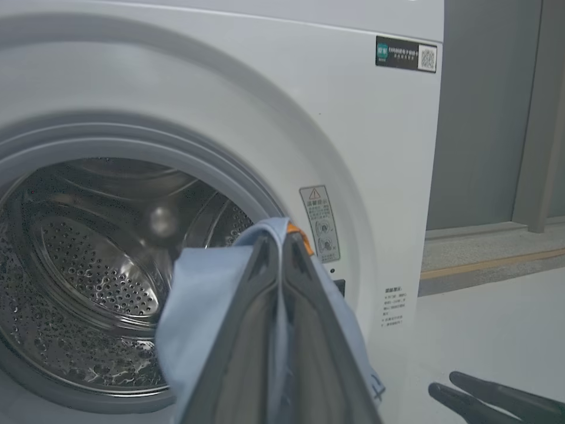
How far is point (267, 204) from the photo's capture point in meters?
0.276

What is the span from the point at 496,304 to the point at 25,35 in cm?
164.2

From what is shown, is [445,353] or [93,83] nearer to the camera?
[93,83]

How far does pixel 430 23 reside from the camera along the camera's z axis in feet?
0.895

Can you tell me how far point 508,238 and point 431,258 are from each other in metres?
0.705

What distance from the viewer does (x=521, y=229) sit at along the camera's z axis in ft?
6.188

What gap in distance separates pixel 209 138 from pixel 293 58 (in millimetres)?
97

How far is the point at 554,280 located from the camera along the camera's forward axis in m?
1.414

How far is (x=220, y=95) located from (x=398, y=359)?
0.361m

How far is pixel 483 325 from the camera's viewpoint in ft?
3.555

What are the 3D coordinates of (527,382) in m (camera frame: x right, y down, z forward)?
(0.750, 0.521, 0.793)

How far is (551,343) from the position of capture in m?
0.953

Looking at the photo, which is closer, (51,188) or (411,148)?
(411,148)

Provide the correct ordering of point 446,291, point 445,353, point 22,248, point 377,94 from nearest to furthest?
point 377,94
point 22,248
point 445,353
point 446,291

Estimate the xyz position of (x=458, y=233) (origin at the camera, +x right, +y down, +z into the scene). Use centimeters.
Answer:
(111.5, 13.4, 175.4)

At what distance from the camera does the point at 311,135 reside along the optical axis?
0.268 metres

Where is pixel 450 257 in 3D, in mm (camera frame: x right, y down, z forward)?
(893, 241, 1470)

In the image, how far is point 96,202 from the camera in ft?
2.001

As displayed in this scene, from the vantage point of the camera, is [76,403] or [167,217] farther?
[167,217]

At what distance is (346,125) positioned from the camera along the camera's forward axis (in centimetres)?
26.7

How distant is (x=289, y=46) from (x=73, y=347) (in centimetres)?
66.7

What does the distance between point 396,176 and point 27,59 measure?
1.046 feet

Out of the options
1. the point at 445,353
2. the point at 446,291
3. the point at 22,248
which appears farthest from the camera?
the point at 446,291
